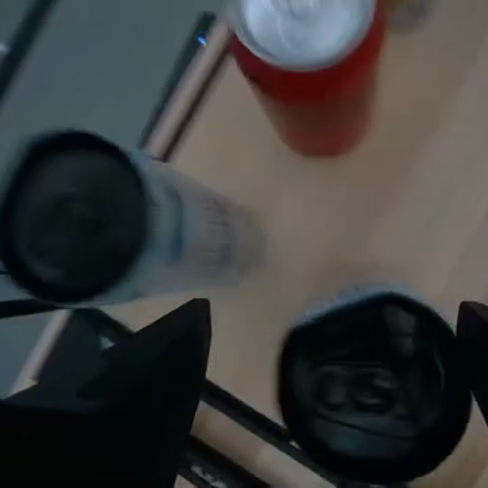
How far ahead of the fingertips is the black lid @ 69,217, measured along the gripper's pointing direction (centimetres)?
3.2 cm
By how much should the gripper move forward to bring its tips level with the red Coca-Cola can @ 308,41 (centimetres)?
7.9 cm
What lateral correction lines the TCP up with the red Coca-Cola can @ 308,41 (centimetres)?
1.0 cm left
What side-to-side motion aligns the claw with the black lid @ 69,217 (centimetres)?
8.3 cm left
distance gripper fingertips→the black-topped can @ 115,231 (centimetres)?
7.6 cm
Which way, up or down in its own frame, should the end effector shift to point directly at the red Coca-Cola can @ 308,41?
up
